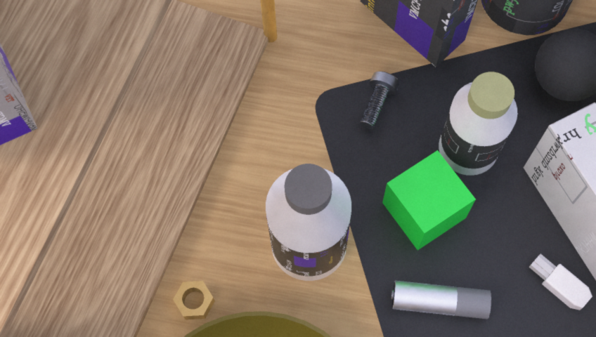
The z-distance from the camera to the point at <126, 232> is 0.708 m.
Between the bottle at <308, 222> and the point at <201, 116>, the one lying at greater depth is the point at <201, 116>.
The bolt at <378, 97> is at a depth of 0.734 m.
